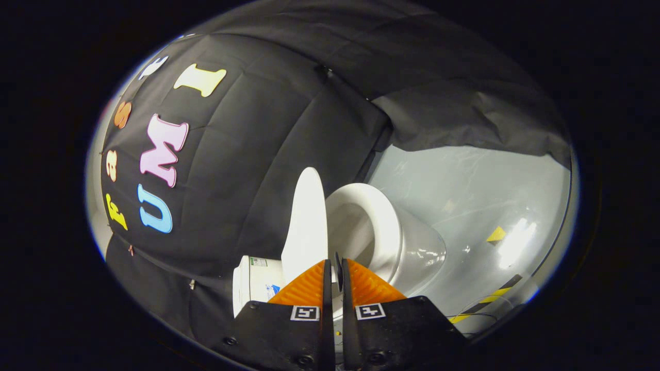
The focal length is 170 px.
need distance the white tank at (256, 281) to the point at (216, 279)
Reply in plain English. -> The distance from the white tank at (256, 281) to the point at (216, 279) is 99.4 cm.
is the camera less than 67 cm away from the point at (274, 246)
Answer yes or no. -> No
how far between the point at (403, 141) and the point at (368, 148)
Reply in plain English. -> In the real scene, the point at (403, 141) and the point at (368, 148) are separated by 32.0 cm, point to point.
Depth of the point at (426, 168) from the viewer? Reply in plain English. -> The point at (426, 168) is at a depth of 92.7 cm.
